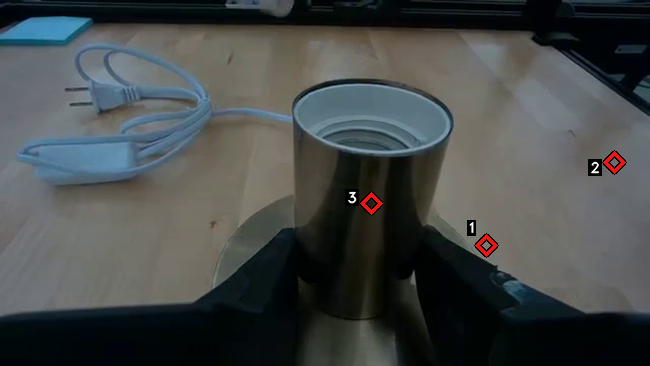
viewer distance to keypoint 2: 26.4 centimeters
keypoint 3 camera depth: 7.4 centimeters
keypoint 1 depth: 20.0 centimeters
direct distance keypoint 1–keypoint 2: 16.1 centimeters
